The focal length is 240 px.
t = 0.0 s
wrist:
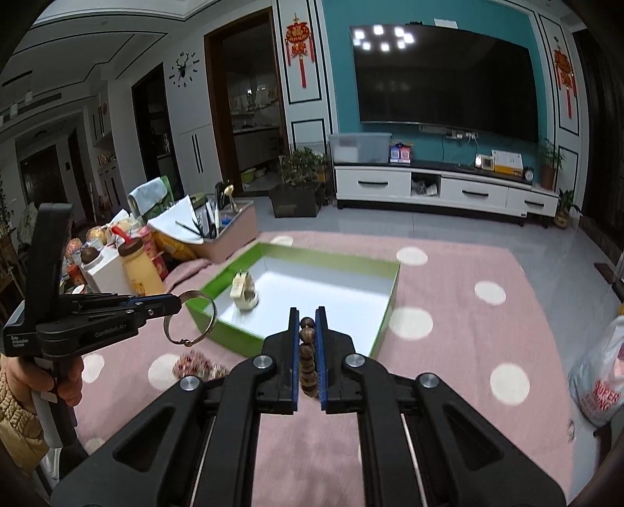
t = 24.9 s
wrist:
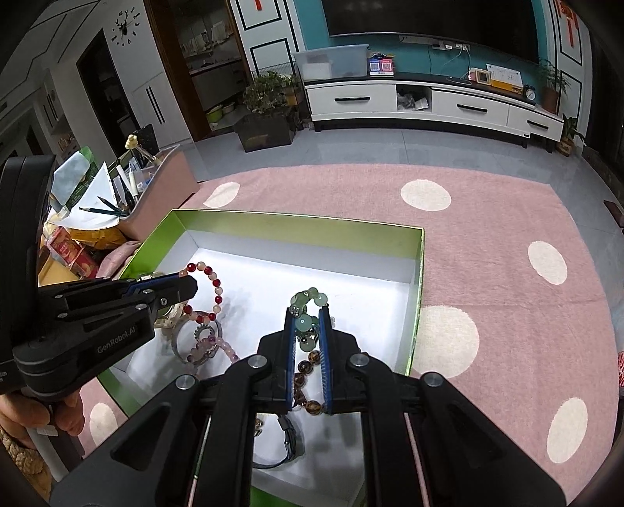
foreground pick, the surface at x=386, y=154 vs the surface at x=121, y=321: the surface at x=121, y=321
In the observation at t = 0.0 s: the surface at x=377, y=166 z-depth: 5 feet
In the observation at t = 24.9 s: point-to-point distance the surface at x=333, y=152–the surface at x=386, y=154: 1 foot
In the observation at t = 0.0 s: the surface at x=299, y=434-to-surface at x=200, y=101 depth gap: 6 feet
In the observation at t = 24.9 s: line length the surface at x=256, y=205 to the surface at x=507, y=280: 1 foot
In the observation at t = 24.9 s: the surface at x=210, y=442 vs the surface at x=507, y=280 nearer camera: the surface at x=210, y=442
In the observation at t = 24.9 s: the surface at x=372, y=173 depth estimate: 1 foot
